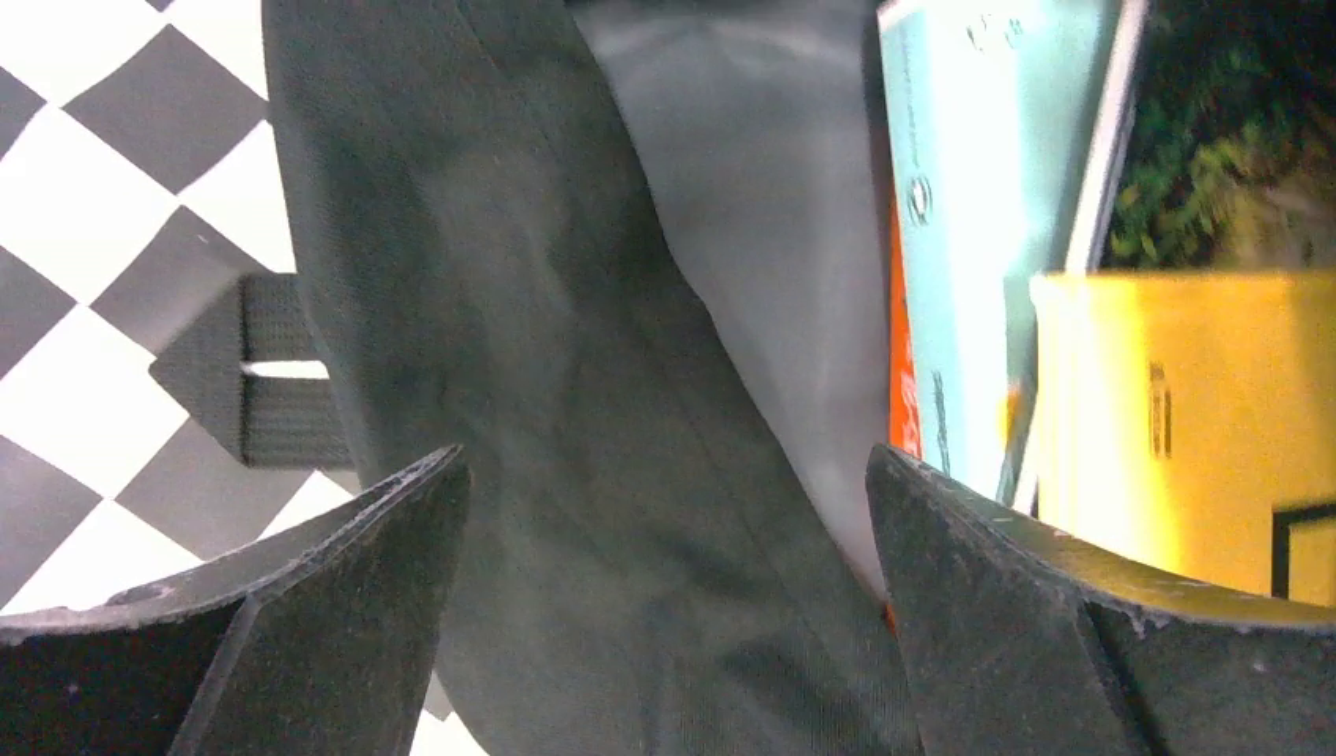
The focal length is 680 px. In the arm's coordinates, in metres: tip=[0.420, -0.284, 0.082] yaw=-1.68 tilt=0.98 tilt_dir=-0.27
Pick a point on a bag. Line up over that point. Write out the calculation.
Bag: at (599, 473)
Where the gripper would land: (626, 456)
Offset right in the image: about -0.009 m
Offset up in the image: about -0.005 m
Image right, in the arm's axes = (cos(yaw), sin(yaw)) = (cos(-1.68), sin(-1.68)) = (-0.109, -0.994)
Image up, in the arm's axes = (-sin(yaw), cos(yaw)) = (0.994, -0.109)
Move = offset right * image right + offset up * image up = -0.009 * (-0.109, -0.994) + (-0.005) * (0.994, -0.109) = (-0.004, 0.009) m
Goal = tip + move = (0.420, -0.284) + (-0.004, 0.009) = (0.416, -0.275) m
Length of the move = sqrt((-0.004)^2 + 0.009^2) = 0.010 m
Lined up before the move (within 0.02 m)? 0.010 < 0.02, so yes
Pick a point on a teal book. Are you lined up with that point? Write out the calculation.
Teal book: at (977, 205)
Where the gripper would land: (626, 456)
Offset right in the image: about 0.075 m
Offset up in the image: about 0.062 m
Image right, in the arm's axes = (cos(yaw), sin(yaw)) = (cos(-1.68), sin(-1.68)) = (-0.109, -0.994)
Image up, in the arm's axes = (-sin(yaw), cos(yaw)) = (0.994, -0.109)
Move = offset right * image right + offset up * image up = 0.075 * (-0.109, -0.994) + 0.062 * (0.994, -0.109) = (0.053, -0.081) m
Goal = tip + move = (0.420, -0.284) + (0.053, -0.081) = (0.473, -0.365) m
Length of the move = sqrt(0.053^2 + (-0.081)^2) = 0.097 m
Lined up (within 0.02 m)? 0.097 >= 0.02, so no
